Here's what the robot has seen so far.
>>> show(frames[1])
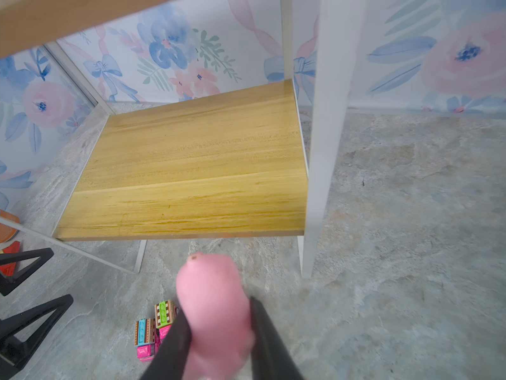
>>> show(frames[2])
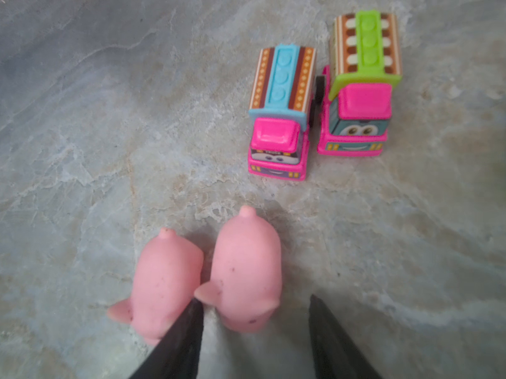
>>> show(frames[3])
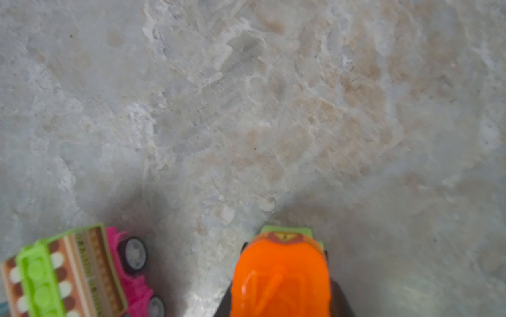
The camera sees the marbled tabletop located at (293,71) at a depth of 10.5cm.
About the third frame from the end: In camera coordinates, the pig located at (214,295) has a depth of 7.9cm.
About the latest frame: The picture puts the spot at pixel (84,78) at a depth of 12.6cm.
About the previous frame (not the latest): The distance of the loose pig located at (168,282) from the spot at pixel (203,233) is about 3.2cm.
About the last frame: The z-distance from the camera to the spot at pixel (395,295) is 9.5cm.
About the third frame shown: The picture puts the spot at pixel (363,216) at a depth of 9.8cm.
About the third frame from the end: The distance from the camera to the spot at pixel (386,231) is 34.4cm.
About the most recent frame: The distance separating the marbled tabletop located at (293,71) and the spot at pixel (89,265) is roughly 9.2cm.
